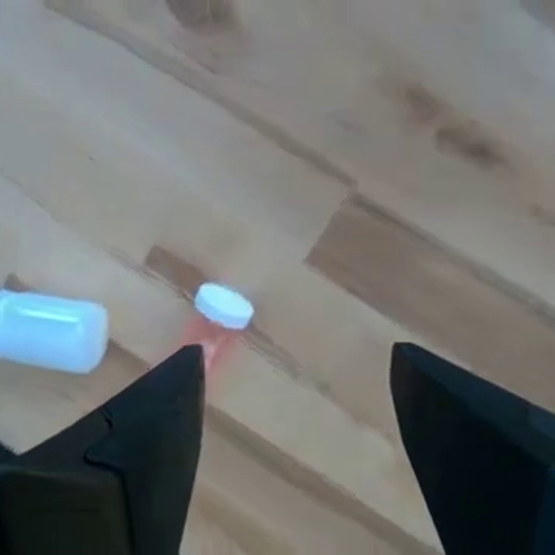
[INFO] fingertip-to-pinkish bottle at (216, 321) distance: 12 cm
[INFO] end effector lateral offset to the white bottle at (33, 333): left 11 cm
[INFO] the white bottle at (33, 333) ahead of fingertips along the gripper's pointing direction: 11 cm
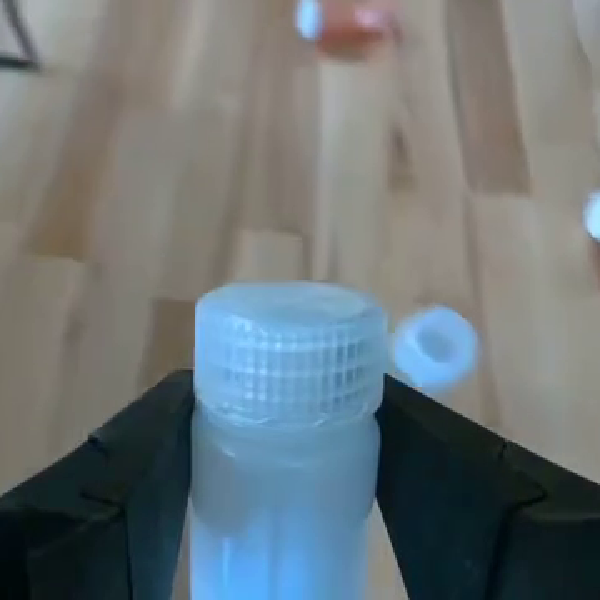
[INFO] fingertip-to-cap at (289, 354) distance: 3 cm
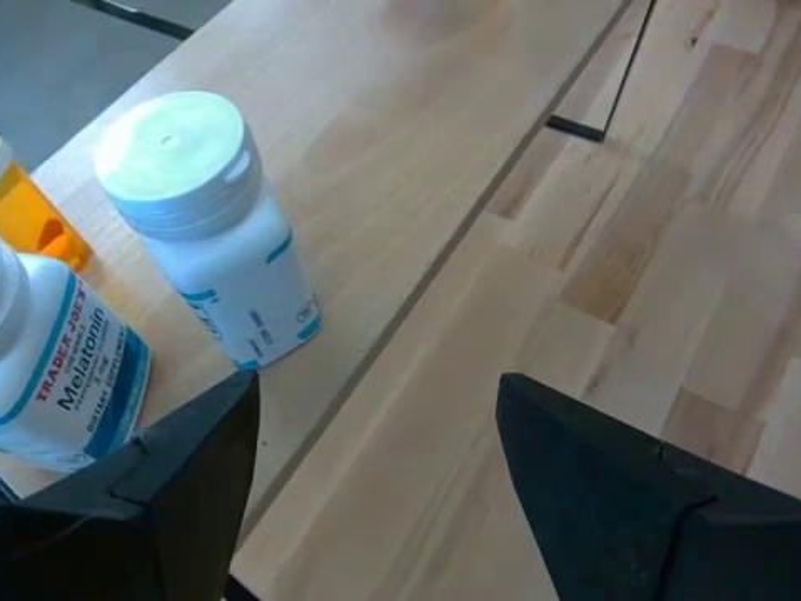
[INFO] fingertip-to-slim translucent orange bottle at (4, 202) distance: 16 cm
